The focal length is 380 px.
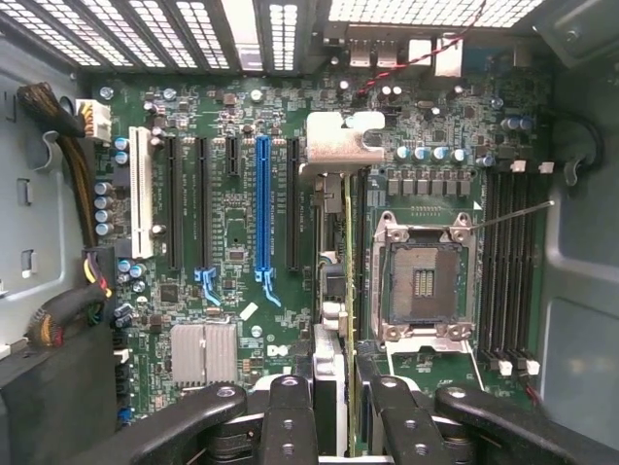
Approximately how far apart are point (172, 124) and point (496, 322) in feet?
0.89

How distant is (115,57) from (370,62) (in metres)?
0.16

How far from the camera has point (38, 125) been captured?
213 millimetres

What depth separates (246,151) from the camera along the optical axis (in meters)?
0.27

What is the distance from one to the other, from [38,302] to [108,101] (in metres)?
0.14

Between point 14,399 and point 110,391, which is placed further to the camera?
point 110,391

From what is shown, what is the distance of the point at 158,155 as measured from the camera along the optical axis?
26.2 cm

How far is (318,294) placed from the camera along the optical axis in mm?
264

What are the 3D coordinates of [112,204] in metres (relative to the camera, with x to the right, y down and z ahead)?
(-0.135, -0.019, 0.261)

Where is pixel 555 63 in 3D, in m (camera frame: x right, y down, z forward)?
(0.175, -0.120, 0.271)

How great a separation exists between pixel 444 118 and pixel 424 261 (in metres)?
0.10

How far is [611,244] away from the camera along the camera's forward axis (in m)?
0.23

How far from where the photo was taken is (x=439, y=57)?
0.24m

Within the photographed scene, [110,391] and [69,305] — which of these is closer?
[69,305]

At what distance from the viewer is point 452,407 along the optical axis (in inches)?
3.73

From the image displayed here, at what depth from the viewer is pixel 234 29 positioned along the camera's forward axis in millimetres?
195

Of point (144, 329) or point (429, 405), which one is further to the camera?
point (144, 329)

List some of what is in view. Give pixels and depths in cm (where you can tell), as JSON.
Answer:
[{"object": "processor socket", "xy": [424, 281], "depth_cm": 27.8}, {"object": "green motherboard", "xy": [232, 242], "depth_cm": 26.9}, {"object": "gpu", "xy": [346, 290]}]
